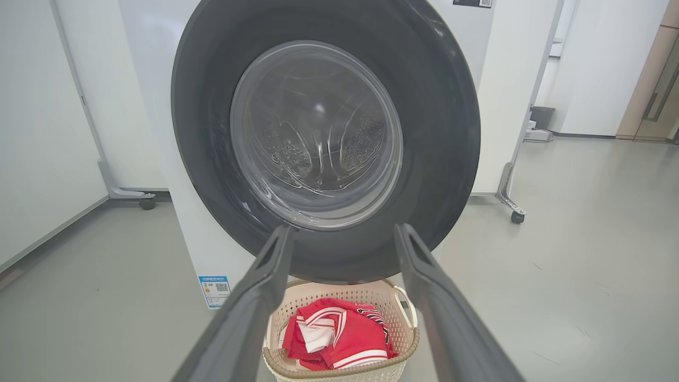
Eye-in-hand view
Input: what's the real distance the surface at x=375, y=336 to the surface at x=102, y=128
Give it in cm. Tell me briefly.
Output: Estimated: 121 cm.
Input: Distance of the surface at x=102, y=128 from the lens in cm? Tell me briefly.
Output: About 96 cm.
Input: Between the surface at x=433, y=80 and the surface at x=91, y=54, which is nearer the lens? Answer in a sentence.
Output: The surface at x=433, y=80 is closer to the camera.
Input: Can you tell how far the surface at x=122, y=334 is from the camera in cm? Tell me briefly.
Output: 53 cm from the camera.
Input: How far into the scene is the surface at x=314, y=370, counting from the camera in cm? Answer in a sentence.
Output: It's roughly 48 cm from the lens.
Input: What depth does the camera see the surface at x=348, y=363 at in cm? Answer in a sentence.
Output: It's roughly 46 cm from the lens.
